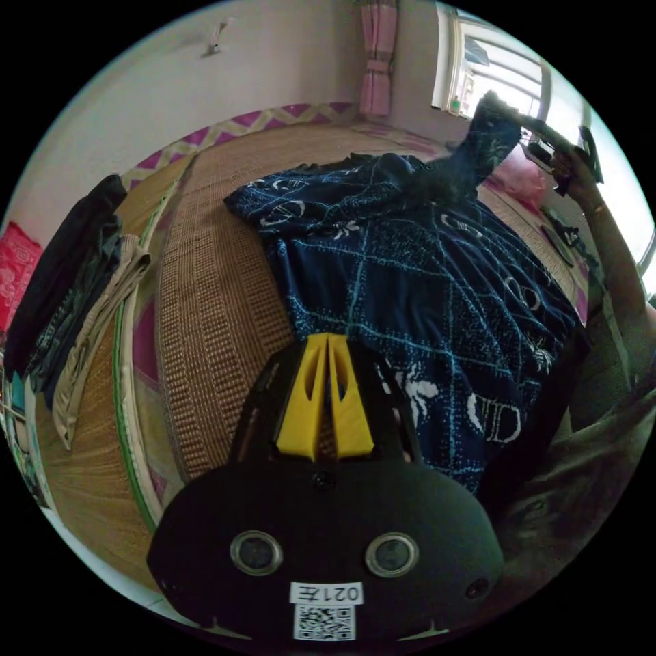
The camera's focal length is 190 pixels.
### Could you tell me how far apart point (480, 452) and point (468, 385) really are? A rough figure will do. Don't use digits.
nine centimetres

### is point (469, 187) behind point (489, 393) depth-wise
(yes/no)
yes

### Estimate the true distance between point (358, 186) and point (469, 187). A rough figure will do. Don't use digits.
thirty-six centimetres

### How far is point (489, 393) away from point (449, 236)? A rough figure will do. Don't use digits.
thirty-one centimetres

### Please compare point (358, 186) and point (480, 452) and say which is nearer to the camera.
point (480, 452)

